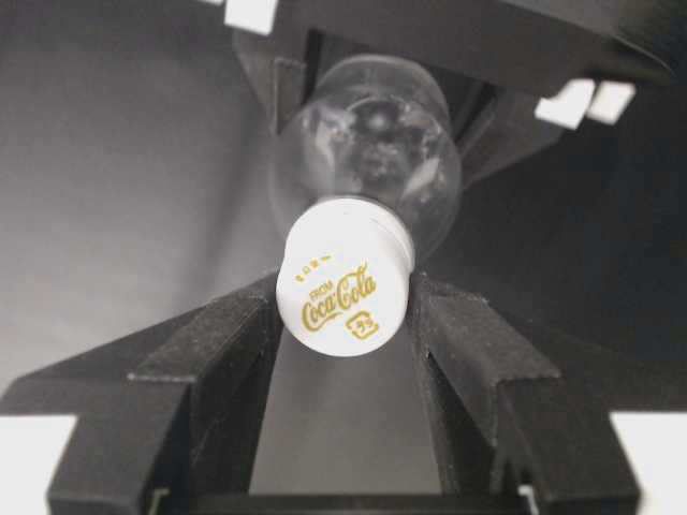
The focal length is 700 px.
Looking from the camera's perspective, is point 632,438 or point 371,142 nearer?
point 632,438

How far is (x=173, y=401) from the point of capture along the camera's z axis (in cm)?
8.6

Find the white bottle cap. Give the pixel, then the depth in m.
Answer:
(344, 290), 0.140 m

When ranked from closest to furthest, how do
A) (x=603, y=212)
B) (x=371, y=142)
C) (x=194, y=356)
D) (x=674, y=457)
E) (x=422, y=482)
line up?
(x=674, y=457) → (x=194, y=356) → (x=371, y=142) → (x=603, y=212) → (x=422, y=482)

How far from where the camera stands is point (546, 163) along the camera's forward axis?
0.320m

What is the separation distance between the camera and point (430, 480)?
38.7cm

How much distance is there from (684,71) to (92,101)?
265mm

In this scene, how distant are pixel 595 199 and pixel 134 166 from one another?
8.61 inches

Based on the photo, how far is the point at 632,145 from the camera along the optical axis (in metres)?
0.313

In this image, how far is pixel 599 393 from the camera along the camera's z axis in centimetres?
8.3

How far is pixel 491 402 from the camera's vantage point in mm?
94

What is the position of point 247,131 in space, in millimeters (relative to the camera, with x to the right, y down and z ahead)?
(-43, -64, 326)

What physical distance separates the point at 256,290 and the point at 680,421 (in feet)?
0.269

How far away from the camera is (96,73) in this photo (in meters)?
0.322

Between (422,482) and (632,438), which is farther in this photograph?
(422,482)

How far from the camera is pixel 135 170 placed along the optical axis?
1.106 ft

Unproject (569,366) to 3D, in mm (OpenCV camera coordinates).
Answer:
(30, 13, 92)

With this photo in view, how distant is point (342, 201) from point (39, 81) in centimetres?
23.6
